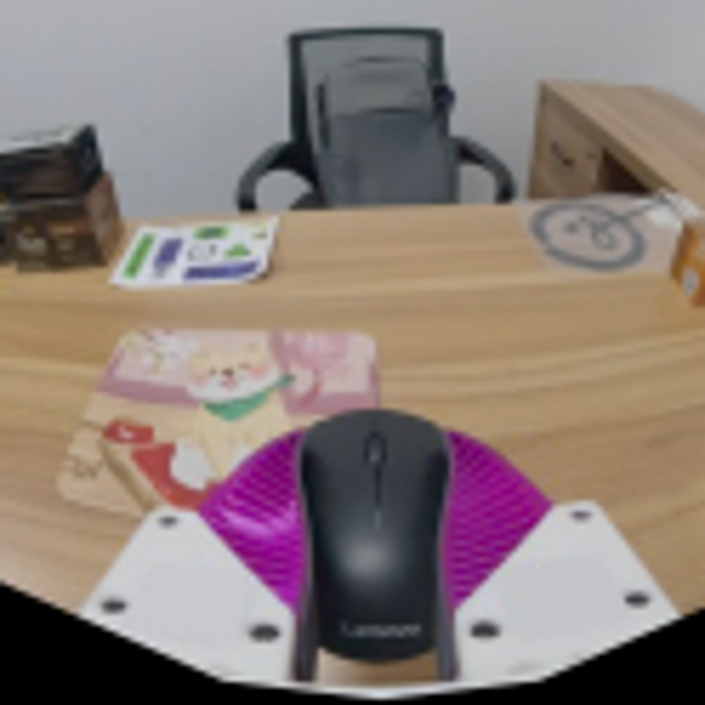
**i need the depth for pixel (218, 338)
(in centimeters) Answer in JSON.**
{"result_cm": 47.5}

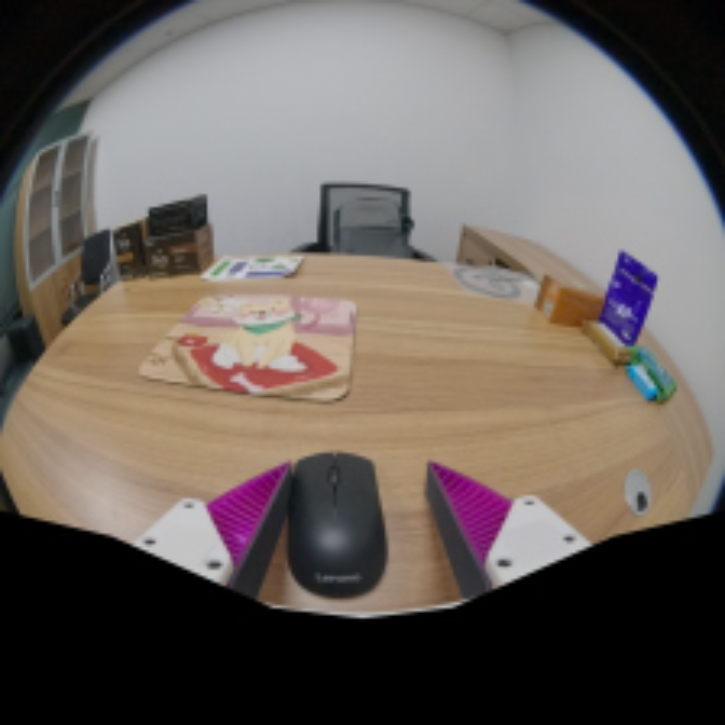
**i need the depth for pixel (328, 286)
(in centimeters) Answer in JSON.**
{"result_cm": 46.7}

